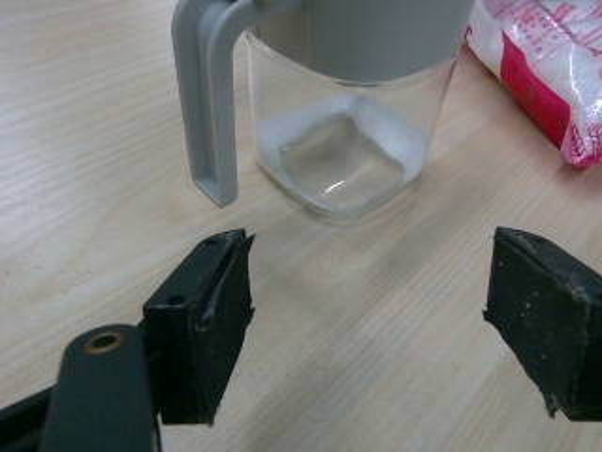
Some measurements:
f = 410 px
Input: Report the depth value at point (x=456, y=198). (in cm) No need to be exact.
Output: 19 cm.
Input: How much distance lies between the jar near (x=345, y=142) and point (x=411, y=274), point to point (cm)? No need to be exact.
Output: 6 cm.
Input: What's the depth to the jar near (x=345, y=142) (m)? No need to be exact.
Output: 0.15 m.
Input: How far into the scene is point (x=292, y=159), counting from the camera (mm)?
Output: 170 mm.
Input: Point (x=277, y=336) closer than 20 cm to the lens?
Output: Yes.
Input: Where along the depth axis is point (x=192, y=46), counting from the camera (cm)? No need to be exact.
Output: 13 cm.
